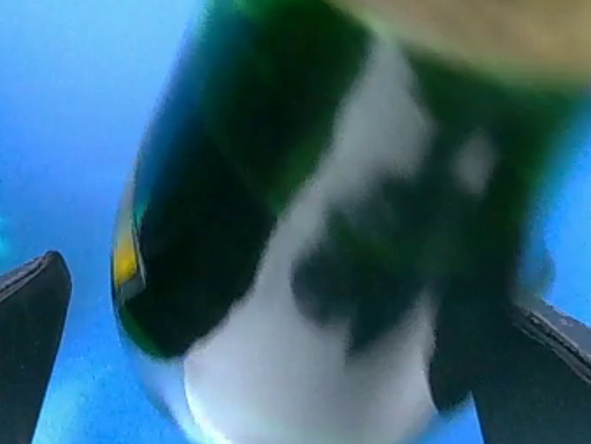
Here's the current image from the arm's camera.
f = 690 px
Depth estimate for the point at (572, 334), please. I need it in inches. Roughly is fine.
4in
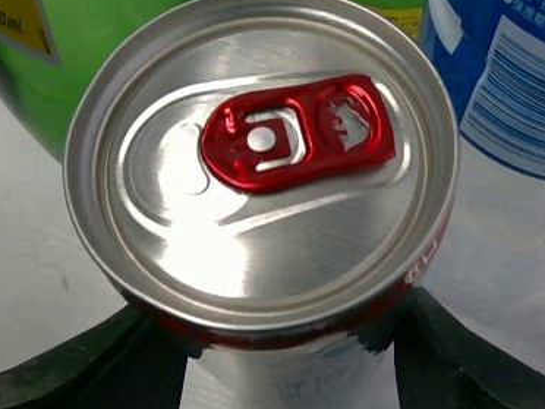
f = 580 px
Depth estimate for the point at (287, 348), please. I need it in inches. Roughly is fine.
3in
